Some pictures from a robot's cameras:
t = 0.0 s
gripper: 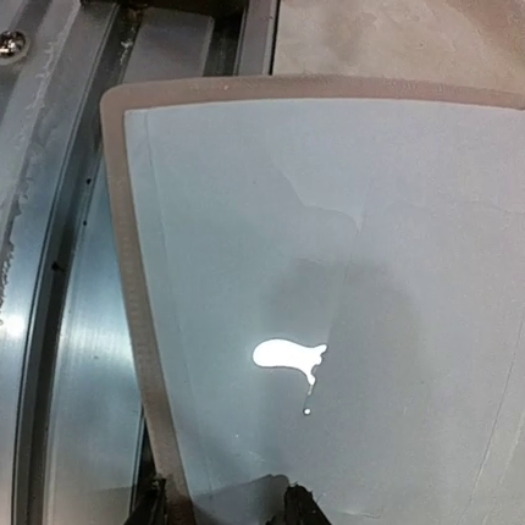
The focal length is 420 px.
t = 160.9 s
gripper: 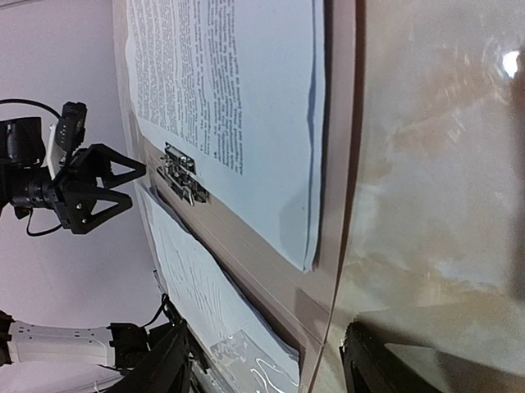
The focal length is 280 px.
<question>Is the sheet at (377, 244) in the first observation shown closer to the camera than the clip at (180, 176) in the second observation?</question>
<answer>yes</answer>
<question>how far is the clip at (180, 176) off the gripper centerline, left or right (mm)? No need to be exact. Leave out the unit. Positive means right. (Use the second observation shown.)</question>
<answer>-67</answer>
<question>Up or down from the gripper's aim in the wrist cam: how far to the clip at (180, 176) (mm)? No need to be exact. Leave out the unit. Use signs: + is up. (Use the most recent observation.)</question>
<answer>+10</answer>
